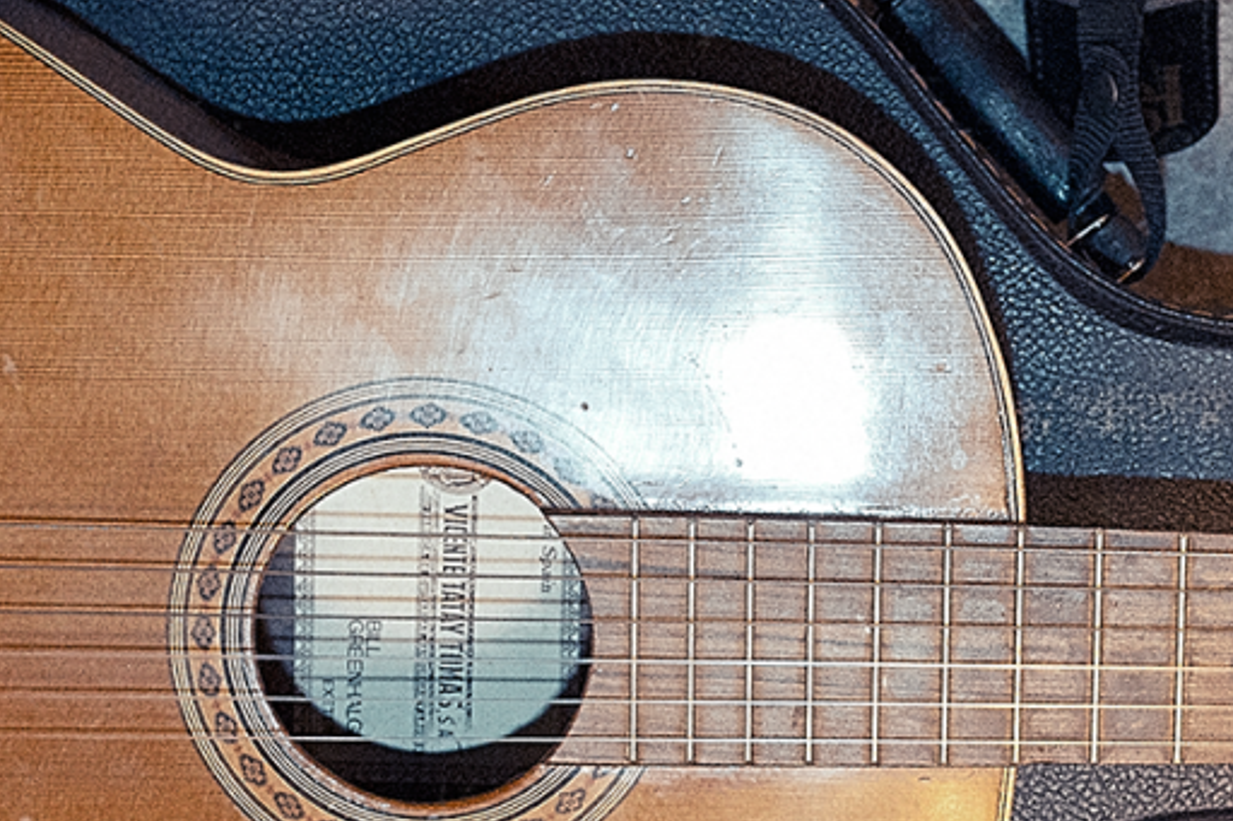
Query: What's the depth of the fret wire seen at (636,641) in this frame? Give it in meters.
Result: 0.426
Query: From where this photo was taken, how far away is the guitar soundhole seen at (422,636)? Give it in meters.
Result: 0.459
Query: What depth does the camera see the surface at (839,733) at? Give it in meters.
Result: 0.429
Query: Estimate, in the real 3D scene, the distance from the surface at (121,600) to the fret wire seen at (636,641). Give it in meters.
Result: 0.123
